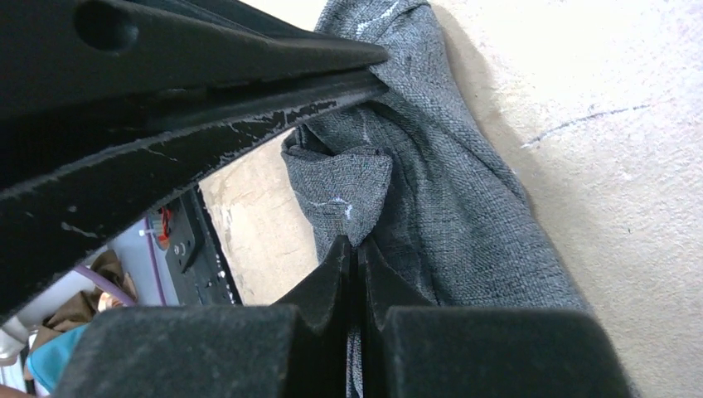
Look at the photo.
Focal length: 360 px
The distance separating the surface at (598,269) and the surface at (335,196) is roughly nine centimetres.
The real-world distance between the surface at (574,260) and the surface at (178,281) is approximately forty centimetres.
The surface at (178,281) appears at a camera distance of forty centimetres.
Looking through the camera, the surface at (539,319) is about three centimetres away.
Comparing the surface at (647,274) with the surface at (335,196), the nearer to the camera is the surface at (647,274).
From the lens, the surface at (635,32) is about ten centimetres away.
